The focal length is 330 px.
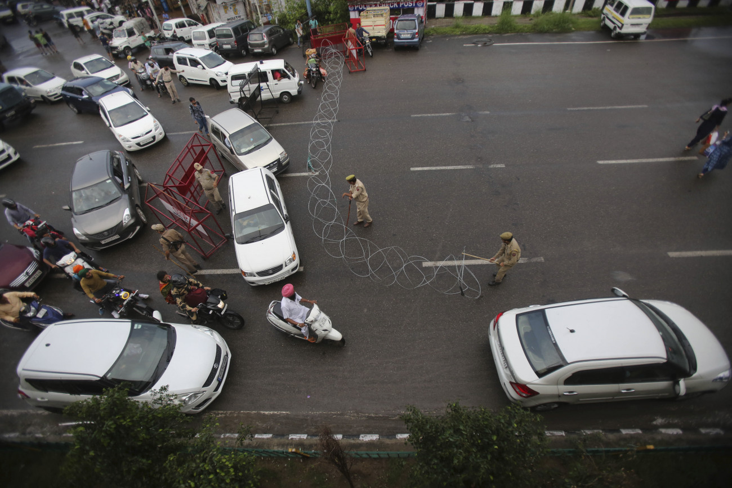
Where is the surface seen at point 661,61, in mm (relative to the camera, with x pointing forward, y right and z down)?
(14633, 13142, -8127)

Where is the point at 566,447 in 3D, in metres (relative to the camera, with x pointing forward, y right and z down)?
(5.17, 3.15, 3.19)

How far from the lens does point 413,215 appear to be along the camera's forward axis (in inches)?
363

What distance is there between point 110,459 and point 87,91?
58.0 feet

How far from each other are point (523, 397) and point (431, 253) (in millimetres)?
3793

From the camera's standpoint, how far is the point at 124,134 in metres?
12.2

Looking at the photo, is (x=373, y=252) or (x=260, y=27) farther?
(x=260, y=27)

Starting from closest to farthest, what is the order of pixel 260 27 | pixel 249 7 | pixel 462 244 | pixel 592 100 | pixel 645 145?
pixel 462 244
pixel 645 145
pixel 592 100
pixel 260 27
pixel 249 7

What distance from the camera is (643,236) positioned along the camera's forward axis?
26.6 ft

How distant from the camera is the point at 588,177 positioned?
969 cm

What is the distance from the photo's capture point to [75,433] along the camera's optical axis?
3.53 m

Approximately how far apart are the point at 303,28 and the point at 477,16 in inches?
420

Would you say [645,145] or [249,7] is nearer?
[645,145]

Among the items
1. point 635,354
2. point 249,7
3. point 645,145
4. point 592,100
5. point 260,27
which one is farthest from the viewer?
point 249,7

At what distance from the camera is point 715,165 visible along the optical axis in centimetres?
884

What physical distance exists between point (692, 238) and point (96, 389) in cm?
1294

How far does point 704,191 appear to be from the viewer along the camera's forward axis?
29.3 feet

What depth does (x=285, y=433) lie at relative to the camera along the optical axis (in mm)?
5754

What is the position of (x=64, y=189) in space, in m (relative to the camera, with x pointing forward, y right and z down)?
(11.69, -10.70, -1.94)

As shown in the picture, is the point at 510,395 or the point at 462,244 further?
the point at 462,244

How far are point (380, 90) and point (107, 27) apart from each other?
79.7 feet

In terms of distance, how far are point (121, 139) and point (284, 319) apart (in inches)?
426

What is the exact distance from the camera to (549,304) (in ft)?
19.5
